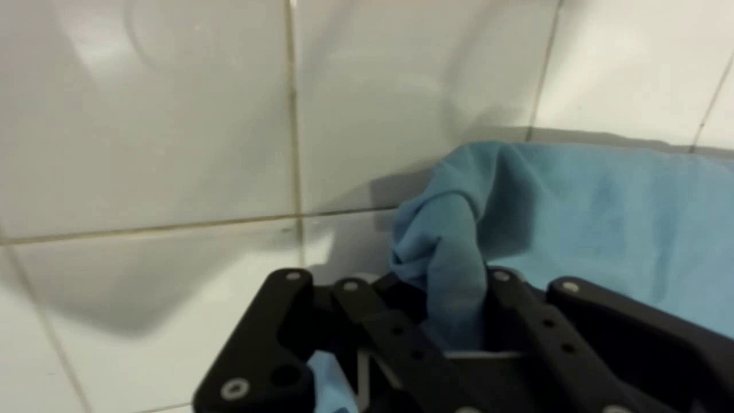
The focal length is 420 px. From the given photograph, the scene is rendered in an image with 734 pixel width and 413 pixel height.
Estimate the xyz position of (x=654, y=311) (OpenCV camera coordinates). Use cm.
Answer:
(7.4, 2.7, 10.9)

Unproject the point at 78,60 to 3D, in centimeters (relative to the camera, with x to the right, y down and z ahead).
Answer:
(-9.8, -5.0, 14.2)

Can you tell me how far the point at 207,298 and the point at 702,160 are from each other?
24.7 centimetres

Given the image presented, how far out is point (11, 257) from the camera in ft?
0.555

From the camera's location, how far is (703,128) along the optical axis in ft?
0.758

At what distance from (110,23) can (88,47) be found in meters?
0.011

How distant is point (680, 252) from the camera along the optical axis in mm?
207

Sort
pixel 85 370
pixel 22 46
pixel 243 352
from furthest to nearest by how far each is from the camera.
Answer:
pixel 85 370 → pixel 22 46 → pixel 243 352

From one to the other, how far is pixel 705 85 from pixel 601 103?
0.208ft

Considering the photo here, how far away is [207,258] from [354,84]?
10.2 centimetres

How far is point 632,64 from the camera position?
201 millimetres

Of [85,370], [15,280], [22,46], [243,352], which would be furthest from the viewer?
[85,370]

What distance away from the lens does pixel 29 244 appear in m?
0.169

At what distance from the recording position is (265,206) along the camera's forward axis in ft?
0.613

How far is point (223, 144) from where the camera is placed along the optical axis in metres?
0.168

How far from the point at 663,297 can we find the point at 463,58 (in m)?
0.158

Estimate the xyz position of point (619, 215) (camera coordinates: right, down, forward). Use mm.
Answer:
(112, 3, 188)

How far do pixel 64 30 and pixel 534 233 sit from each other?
0.185m

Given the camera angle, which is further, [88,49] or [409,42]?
[409,42]

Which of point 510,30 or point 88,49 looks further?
point 510,30

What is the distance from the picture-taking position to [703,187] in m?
0.201

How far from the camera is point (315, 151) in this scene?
0.591 feet
